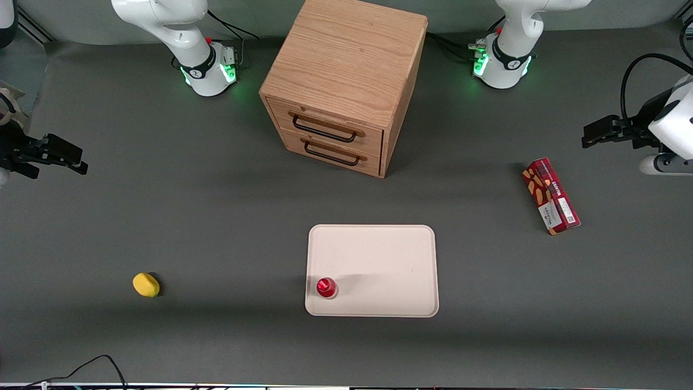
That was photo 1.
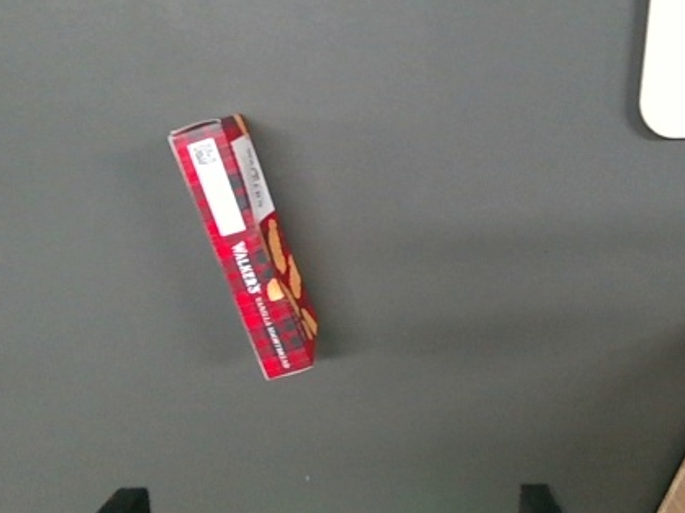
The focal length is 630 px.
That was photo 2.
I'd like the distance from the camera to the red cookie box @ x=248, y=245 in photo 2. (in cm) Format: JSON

{"value_cm": 50.0}

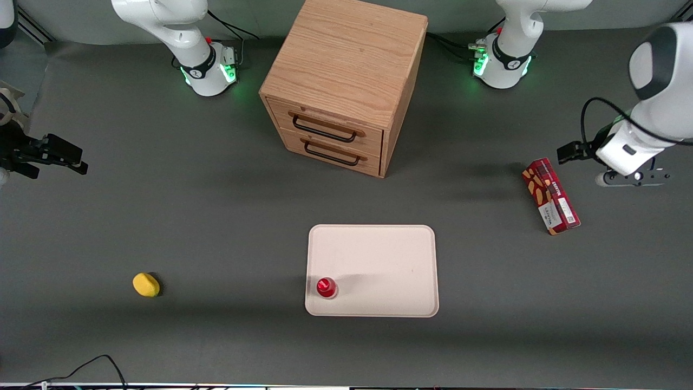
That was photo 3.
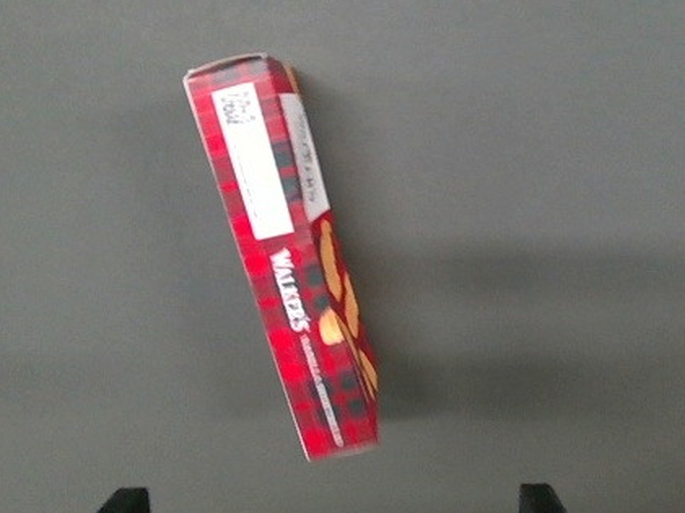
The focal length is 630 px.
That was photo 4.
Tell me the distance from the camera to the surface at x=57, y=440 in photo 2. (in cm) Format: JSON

{"value_cm": 67.9}

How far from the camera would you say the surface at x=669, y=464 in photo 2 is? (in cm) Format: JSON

{"value_cm": 65.7}

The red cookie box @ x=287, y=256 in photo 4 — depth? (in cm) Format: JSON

{"value_cm": 32.0}

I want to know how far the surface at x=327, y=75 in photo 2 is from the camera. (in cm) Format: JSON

{"value_cm": 56.1}

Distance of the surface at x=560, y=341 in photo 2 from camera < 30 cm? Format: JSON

{"value": false}

